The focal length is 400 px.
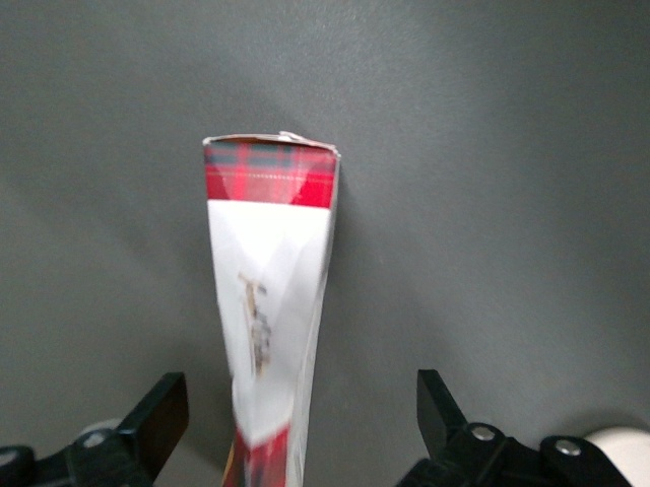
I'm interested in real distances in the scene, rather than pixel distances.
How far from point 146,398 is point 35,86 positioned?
0.659 ft

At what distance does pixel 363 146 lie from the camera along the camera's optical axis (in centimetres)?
21.8

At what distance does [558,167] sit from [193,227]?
20.8 centimetres

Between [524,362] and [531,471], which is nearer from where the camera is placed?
[531,471]

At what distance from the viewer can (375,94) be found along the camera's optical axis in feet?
0.700

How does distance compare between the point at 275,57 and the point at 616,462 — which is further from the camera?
the point at 616,462

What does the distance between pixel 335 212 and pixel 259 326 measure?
0.114 m

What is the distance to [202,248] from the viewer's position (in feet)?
0.762

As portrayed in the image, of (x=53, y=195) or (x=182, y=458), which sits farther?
(x=182, y=458)

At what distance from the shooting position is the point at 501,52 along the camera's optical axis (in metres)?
0.207

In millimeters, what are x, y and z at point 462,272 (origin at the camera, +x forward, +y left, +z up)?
(226, -77, -14)

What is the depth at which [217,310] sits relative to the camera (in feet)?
0.780

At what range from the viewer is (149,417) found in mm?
118

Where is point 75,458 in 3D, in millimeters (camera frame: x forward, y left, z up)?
(97, 62, -52)

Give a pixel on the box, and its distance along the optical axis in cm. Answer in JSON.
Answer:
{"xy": [269, 274], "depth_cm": 12.0}

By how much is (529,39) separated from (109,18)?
0.226 meters

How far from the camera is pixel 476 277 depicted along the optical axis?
22.6cm

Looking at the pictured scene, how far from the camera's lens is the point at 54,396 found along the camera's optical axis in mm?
253
